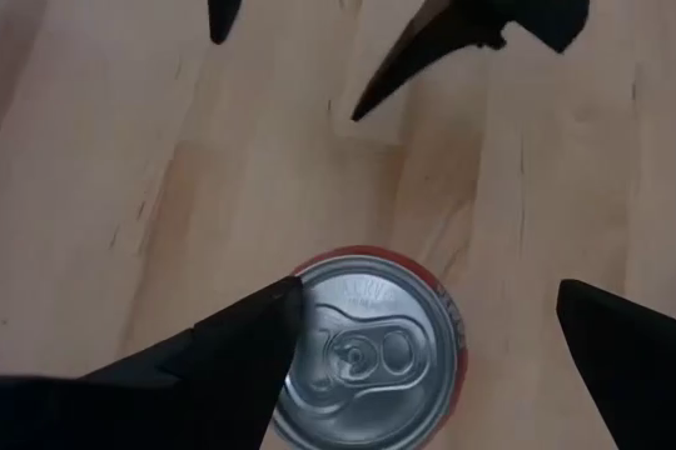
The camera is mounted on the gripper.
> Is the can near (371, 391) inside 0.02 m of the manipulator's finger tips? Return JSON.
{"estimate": false}
